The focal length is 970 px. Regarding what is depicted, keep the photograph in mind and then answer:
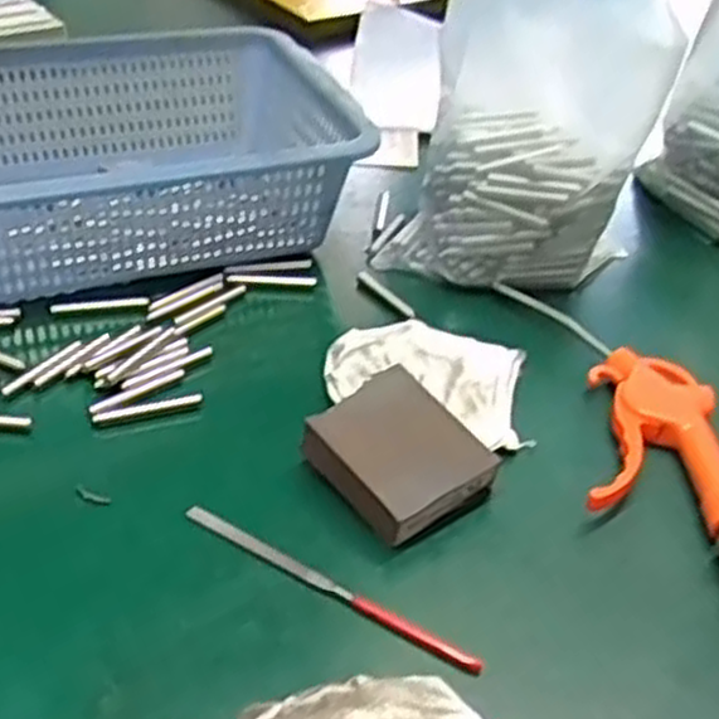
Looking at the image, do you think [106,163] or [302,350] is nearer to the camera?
[302,350]

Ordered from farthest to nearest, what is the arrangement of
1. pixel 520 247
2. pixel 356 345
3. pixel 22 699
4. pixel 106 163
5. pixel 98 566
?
pixel 106 163 > pixel 520 247 > pixel 356 345 > pixel 98 566 > pixel 22 699

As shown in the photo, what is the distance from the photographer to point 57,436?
51.5cm

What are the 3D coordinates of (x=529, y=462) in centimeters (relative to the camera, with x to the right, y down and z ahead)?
(9.2, 5.6, 52.4)

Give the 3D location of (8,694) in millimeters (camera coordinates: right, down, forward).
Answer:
(-142, 135, 392)

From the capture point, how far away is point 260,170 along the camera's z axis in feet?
2.02

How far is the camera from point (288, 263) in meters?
0.66

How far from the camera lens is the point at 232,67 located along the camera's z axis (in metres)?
0.77

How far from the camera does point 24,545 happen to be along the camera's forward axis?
45.2 cm

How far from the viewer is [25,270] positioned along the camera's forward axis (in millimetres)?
622

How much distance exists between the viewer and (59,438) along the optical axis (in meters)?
0.51

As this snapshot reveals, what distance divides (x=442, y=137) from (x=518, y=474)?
24.3 centimetres

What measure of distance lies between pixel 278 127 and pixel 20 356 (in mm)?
306

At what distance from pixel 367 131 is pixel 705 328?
29.1 cm

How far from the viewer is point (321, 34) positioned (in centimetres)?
104.9

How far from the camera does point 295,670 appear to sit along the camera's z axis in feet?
1.35

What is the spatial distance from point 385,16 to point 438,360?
23.97 inches

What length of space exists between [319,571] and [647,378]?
23.6cm

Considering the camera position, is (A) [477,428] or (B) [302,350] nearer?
(A) [477,428]

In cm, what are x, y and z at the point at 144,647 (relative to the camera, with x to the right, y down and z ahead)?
(-9.2, 12.3, 41.4)

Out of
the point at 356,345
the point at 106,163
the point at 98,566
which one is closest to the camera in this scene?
the point at 98,566

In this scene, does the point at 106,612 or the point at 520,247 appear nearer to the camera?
the point at 106,612

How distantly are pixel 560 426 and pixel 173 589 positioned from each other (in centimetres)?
23.1
